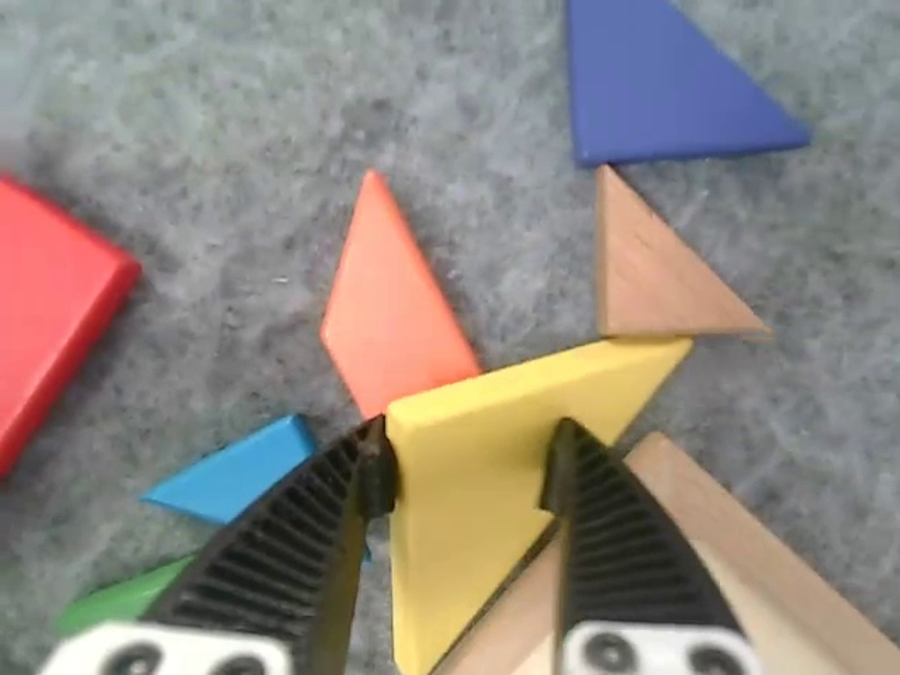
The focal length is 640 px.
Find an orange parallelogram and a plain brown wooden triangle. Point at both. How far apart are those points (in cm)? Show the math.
Orange parallelogram: pixel (395, 301), depth ≈ 13.3 cm
Plain brown wooden triangle: pixel (647, 274), depth ≈ 13.4 cm
Difference across the image ≈ 5.3 cm
Depth difference = 13.4 − 13.3 = 0.1 cm
Total distance = √(difference across the image² + depth difference²) = √(5.3² + 0.1²) = 5.3 cm
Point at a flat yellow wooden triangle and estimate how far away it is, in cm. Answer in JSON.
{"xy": [492, 450], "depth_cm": 12.4}
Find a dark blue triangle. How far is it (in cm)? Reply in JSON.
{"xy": [661, 92], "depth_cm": 13.0}
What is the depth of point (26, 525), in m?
0.140
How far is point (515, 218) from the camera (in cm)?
13.5
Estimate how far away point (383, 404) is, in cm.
13.6
